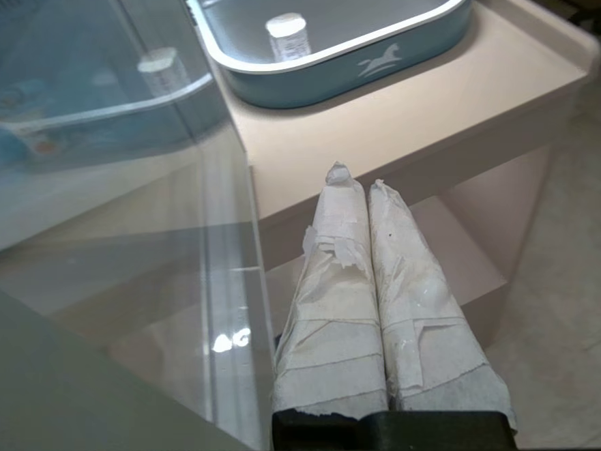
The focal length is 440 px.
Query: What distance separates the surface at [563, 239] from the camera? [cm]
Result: Roughly 133.3 centimeters.
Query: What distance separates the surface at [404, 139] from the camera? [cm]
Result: Roughly 47.5 centimeters.
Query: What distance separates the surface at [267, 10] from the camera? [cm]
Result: Roughly 68.1 centimeters.
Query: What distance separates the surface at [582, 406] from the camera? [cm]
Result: Roughly 107.7 centimeters.
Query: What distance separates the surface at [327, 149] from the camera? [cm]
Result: Roughly 48.8 centimeters.
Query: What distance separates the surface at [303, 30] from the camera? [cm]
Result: Roughly 51.6 centimeters.
